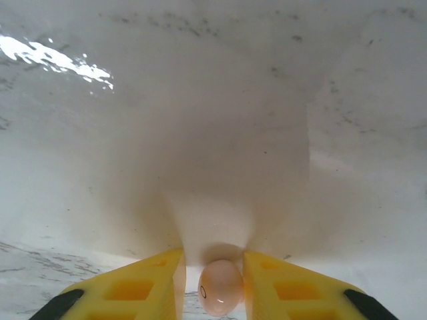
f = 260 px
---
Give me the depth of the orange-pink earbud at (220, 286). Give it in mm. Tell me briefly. Approximately 85 millimetres.
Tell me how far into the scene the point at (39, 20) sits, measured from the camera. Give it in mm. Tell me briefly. Depth: 45 millimetres.
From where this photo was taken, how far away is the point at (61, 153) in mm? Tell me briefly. The camera is 63 millimetres from the point at (61, 153).
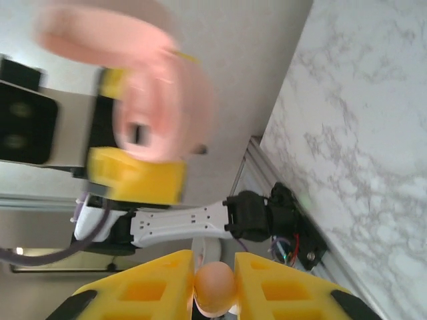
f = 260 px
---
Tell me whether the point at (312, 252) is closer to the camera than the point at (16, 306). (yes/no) yes
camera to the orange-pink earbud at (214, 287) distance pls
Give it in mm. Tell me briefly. It's 83 millimetres away.
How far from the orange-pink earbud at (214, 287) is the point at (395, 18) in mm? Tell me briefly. Approximately 462 millimetres.
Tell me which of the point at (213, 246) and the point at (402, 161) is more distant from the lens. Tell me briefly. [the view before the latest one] The point at (213, 246), it's more distant.
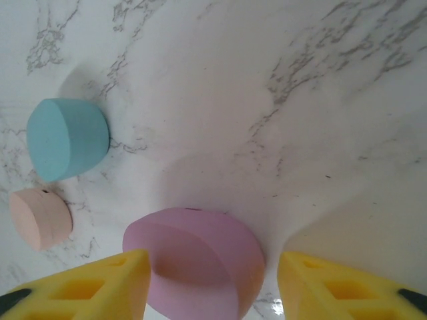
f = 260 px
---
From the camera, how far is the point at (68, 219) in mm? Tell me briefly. It's about 194 millimetres away.
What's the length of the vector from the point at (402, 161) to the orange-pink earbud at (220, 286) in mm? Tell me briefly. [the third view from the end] Close to 64 millimetres.
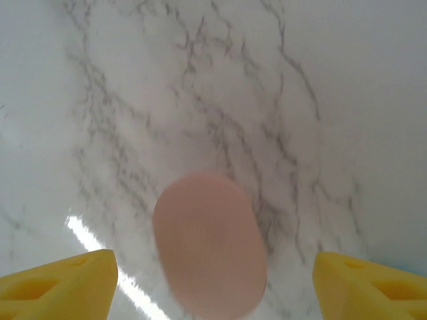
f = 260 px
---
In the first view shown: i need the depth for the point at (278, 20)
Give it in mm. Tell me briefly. About 45 millimetres from the camera.
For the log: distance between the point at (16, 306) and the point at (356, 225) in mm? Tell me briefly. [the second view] Best guess: 3182 millimetres.
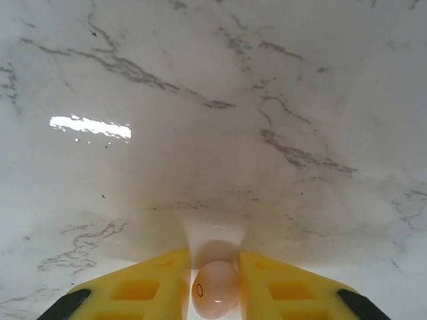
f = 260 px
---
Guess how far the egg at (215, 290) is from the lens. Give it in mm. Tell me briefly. It's roughly 84 millimetres from the lens.
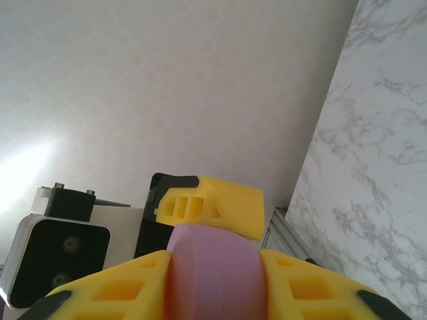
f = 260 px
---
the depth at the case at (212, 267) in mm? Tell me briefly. Its depth is about 72 millimetres.
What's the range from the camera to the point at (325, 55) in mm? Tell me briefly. Looks like 669 millimetres.
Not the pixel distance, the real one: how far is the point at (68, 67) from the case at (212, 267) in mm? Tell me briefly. It comes to 628 millimetres.
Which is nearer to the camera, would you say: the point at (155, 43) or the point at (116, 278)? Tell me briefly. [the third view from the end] Going with the point at (116, 278).
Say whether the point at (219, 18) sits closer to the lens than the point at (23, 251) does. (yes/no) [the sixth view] no
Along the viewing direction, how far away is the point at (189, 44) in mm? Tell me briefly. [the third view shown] It's 101 millimetres away.
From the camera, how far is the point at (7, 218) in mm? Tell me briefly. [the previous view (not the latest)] That's 83 millimetres.
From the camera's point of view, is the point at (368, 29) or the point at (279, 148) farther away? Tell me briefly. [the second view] The point at (279, 148) is deeper.
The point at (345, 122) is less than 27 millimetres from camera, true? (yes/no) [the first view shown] no
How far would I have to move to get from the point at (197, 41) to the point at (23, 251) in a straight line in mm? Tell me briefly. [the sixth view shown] Close to 578 millimetres.
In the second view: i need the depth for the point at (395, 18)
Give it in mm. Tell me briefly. Depth: 375 millimetres.
